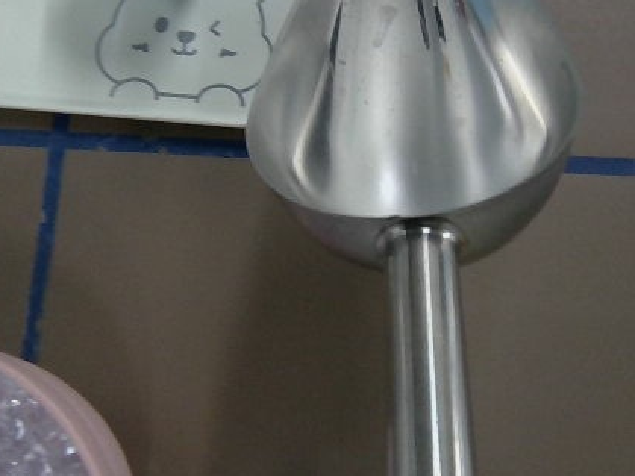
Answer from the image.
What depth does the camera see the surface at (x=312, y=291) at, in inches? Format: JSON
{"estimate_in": 15.0}
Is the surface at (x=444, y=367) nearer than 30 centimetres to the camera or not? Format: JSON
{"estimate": true}
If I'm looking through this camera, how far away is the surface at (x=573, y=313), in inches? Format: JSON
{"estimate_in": 14.2}
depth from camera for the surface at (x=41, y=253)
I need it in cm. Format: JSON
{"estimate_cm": 40.4}
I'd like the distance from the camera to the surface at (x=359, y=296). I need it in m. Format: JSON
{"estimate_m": 0.377}
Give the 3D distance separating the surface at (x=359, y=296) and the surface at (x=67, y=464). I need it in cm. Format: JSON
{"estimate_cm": 15.7}
